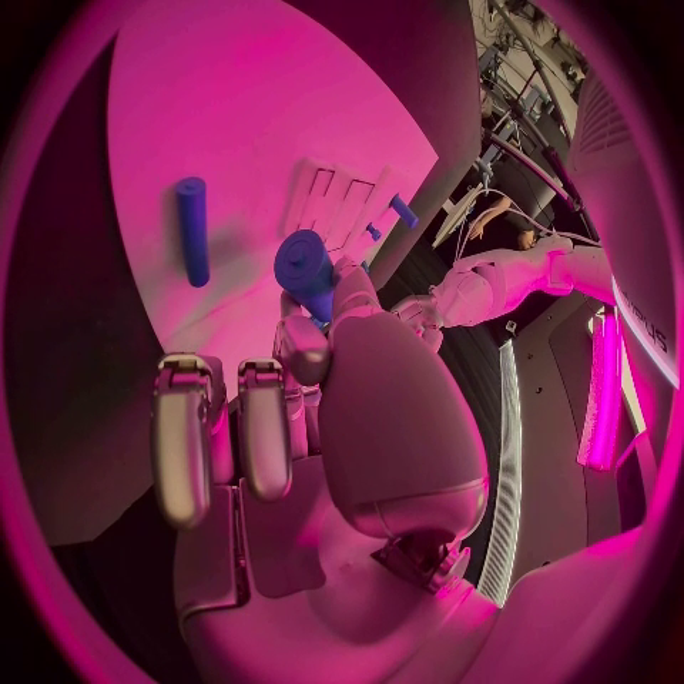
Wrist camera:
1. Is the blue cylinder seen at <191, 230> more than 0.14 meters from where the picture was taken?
no
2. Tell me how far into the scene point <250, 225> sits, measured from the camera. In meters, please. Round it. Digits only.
0.11
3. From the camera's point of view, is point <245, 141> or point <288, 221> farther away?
point <288, 221>
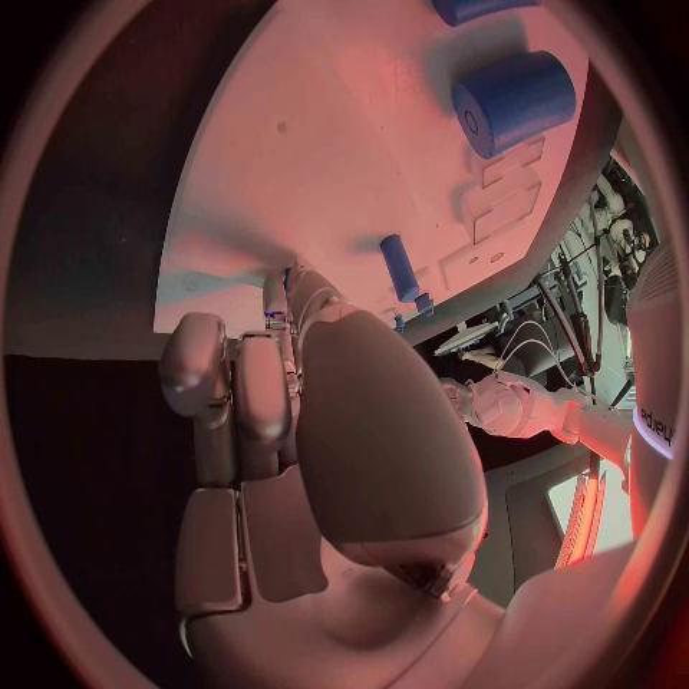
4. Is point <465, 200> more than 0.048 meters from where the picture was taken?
yes
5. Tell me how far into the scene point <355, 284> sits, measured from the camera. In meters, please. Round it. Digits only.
0.19
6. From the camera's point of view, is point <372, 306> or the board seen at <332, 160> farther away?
point <372, 306>
